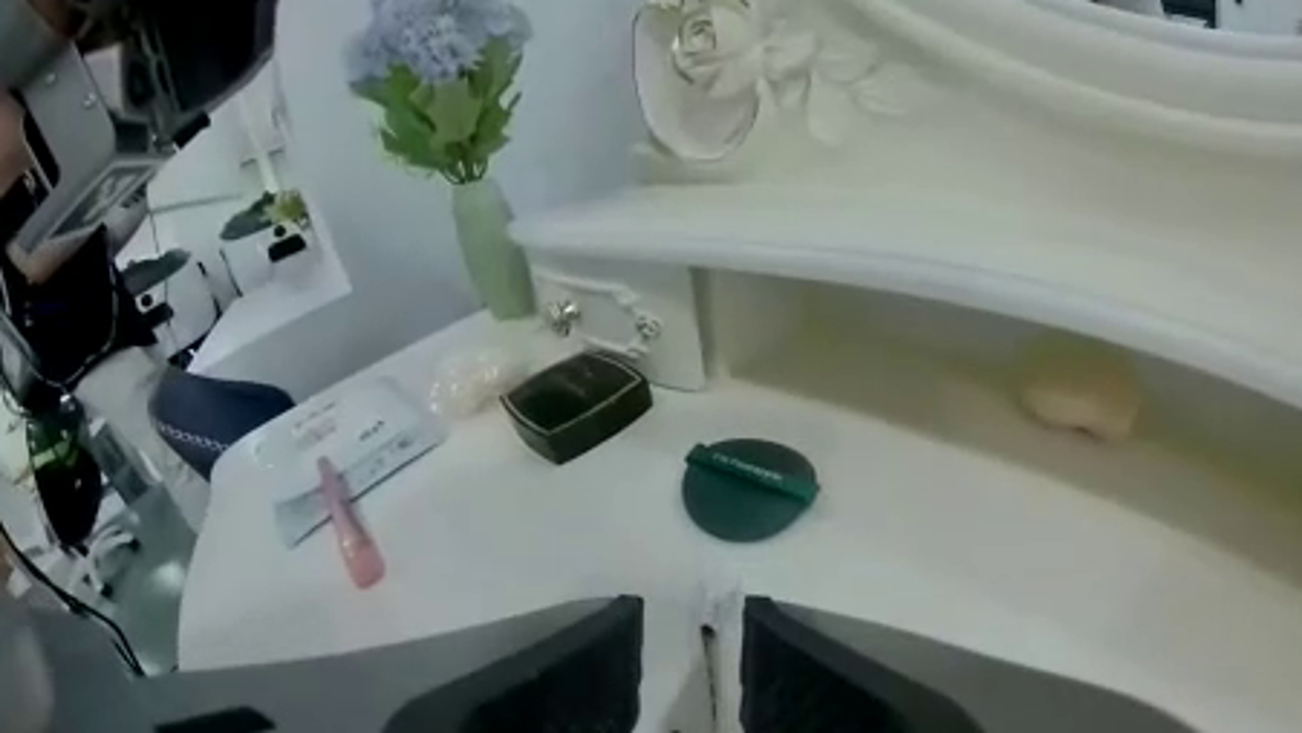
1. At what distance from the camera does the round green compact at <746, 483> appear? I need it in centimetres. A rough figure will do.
Roughly 17 centimetres
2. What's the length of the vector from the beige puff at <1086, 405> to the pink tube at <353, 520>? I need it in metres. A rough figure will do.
Roughly 0.35 metres
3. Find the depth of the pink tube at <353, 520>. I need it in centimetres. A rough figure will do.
Roughly 18 centimetres
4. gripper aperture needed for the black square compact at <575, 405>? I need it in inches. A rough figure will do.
Roughly 3 inches
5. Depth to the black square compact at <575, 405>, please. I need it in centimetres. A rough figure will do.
Roughly 22 centimetres
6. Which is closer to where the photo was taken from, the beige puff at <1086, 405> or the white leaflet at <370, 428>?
The beige puff
